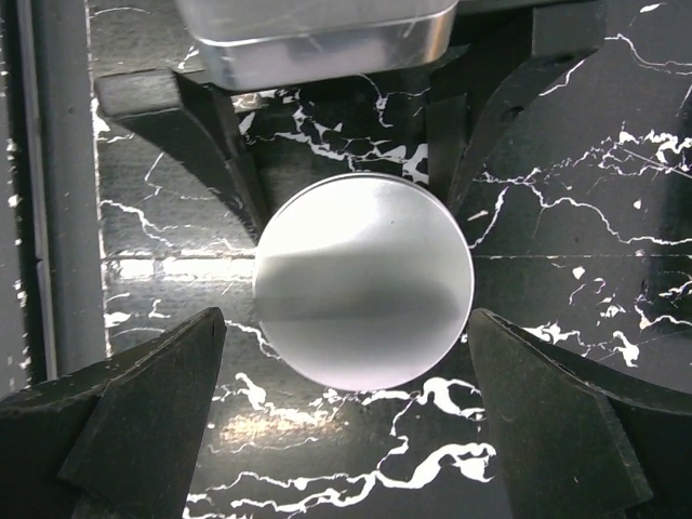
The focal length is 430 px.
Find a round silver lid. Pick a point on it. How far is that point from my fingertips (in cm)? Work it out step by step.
Where the fingertips would meet: pixel (345, 319), depth ≈ 14.9 cm
Round silver lid: pixel (363, 280), depth ≈ 15.5 cm
Forward = object depth - fingertip depth = 15.5 - 14.9 = 0.6 cm
Right of the fingertips ≈ 0.7 cm
Down from the fingertips ≈ -1.3 cm
Straight-line distance = sqrt(forward^2 + right^2 + down^2) = sqrt(0.6^2 + 0.7^2 + (-1.3)^2) = 1.6 cm
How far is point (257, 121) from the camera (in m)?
0.218
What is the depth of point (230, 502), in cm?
23.6
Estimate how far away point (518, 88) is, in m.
0.134
